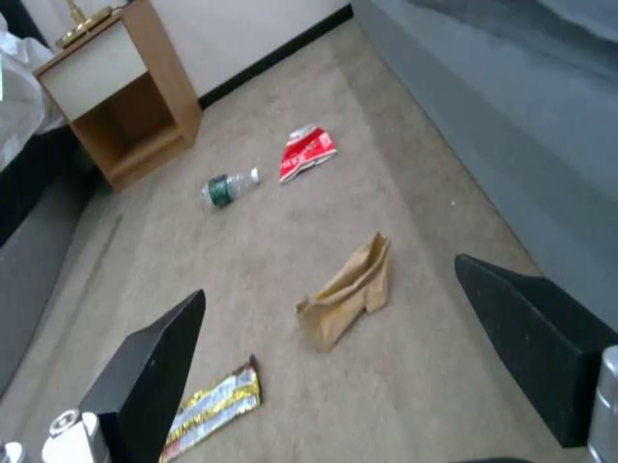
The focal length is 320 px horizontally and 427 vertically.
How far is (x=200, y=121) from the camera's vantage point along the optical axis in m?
1.494

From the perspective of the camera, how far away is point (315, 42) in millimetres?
1480

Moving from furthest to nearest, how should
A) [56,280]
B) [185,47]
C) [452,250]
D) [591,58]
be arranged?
1. [185,47]
2. [56,280]
3. [452,250]
4. [591,58]

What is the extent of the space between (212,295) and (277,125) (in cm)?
56.2

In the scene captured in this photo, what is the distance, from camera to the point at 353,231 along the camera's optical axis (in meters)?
0.651

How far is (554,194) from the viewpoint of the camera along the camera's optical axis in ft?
1.094

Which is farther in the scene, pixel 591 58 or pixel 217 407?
pixel 217 407

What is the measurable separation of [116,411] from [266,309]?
0.560m

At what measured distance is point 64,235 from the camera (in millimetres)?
1251

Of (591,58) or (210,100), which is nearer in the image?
(591,58)

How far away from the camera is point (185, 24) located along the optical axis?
141.3 cm

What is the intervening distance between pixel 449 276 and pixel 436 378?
13.4cm

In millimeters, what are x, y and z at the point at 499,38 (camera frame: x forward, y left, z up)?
(339, -207, 154)

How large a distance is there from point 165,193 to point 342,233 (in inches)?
31.32

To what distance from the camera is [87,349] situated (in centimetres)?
79.6

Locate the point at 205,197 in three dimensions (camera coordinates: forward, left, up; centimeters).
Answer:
(90.5, 29.5, 6.6)

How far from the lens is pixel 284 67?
4.763 feet
